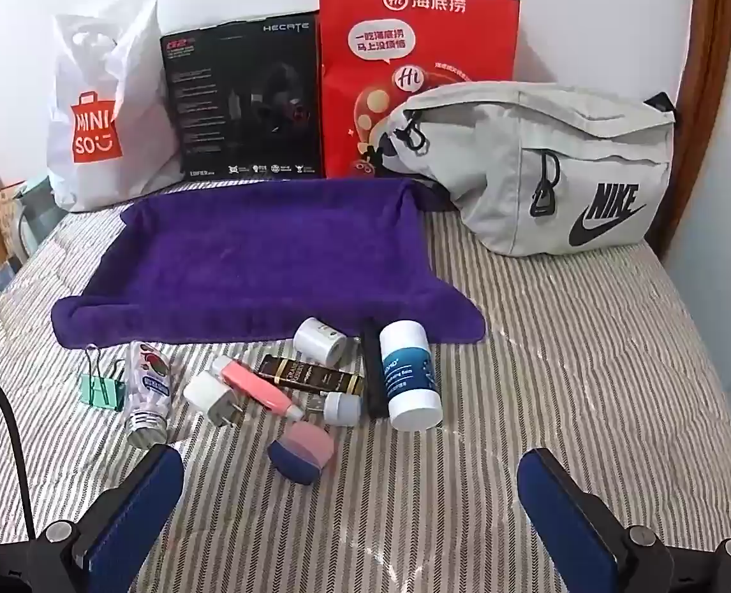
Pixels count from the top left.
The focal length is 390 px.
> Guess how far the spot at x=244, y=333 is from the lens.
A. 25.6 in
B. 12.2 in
B. 12.2 in
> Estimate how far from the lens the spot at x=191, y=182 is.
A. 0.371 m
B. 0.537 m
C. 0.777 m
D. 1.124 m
B. 0.537 m
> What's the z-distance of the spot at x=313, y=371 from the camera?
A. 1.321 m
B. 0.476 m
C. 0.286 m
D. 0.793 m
C. 0.286 m
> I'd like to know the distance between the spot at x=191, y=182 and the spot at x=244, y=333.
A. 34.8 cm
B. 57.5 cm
A. 34.8 cm
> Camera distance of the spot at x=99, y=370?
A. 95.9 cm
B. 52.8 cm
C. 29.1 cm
C. 29.1 cm
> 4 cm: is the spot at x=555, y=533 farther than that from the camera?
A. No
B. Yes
B. Yes
